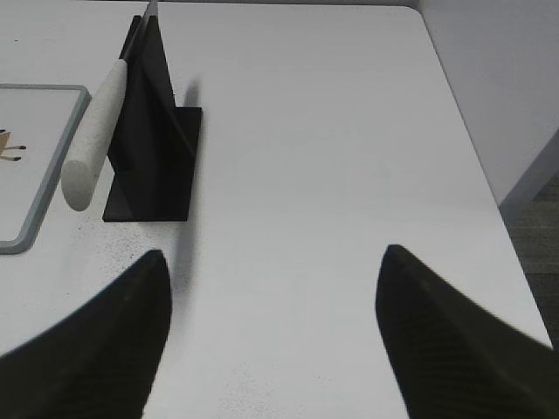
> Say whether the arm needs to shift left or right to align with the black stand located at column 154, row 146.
Left
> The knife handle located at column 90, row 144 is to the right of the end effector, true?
No
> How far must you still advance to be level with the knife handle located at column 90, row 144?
15.5 centimetres
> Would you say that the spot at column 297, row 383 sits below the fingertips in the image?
Yes
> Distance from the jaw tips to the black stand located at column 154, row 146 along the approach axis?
28.0 centimetres
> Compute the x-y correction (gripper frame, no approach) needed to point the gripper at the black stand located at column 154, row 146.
Left: 10.8 centimetres / down: 5.0 centimetres
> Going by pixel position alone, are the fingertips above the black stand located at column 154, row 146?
No
